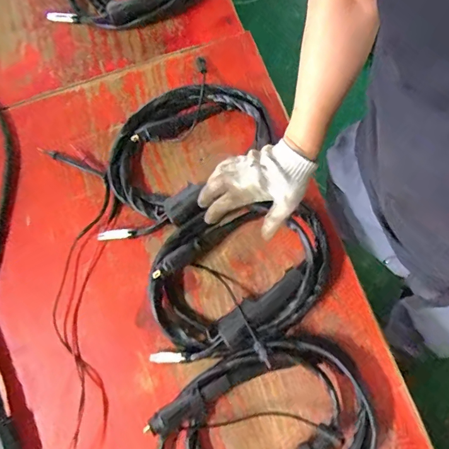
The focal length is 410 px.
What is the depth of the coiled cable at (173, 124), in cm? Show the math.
Edges: (98, 239), (255, 96)
Real size: about 37.3 cm
Size in pixels = sqrt((255 - 98)^2 + (239 - 96)^2) = 212 px
Depth = focal length * real size / size in pixels = 410 * 37.3 / 212 = 72.1 cm
